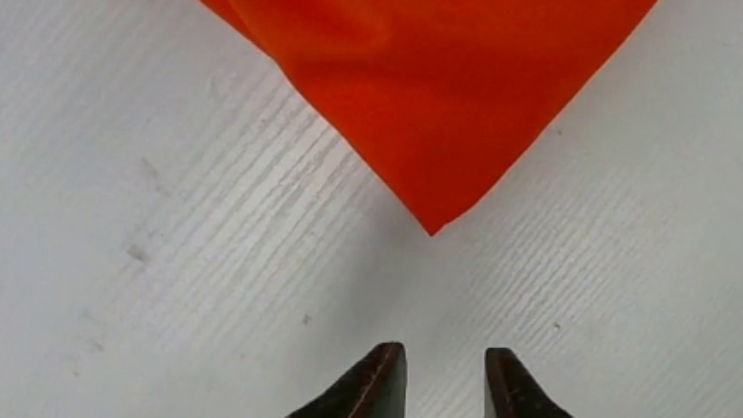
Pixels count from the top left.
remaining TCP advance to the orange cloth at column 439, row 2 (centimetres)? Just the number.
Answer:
11.2
